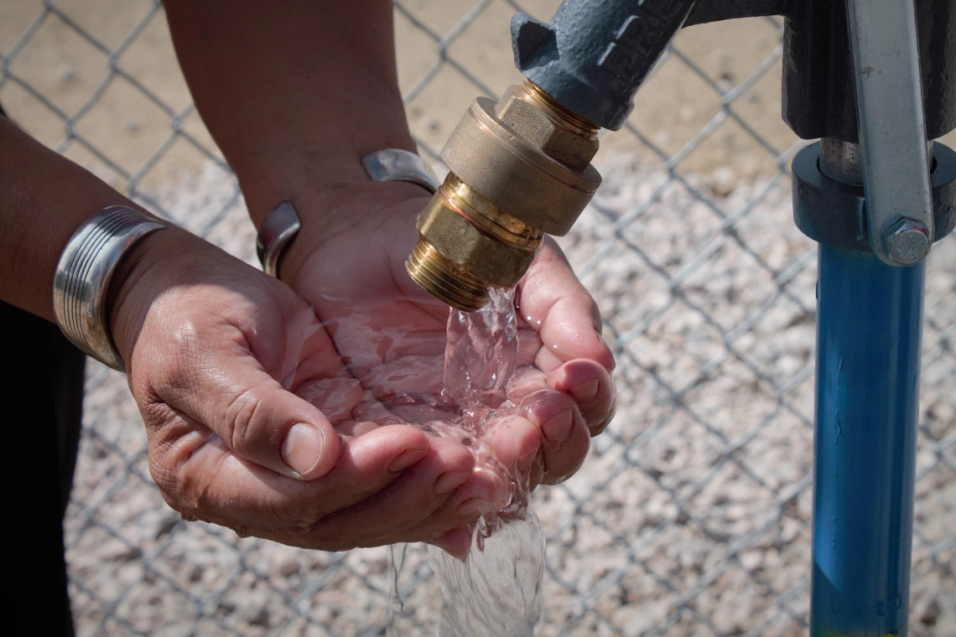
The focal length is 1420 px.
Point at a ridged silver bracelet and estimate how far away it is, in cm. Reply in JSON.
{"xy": [96, 278], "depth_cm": 51.7}
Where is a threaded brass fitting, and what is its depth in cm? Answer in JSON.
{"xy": [502, 195], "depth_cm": 42.3}
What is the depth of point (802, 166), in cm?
45.4
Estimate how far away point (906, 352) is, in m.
0.457
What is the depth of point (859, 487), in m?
0.475
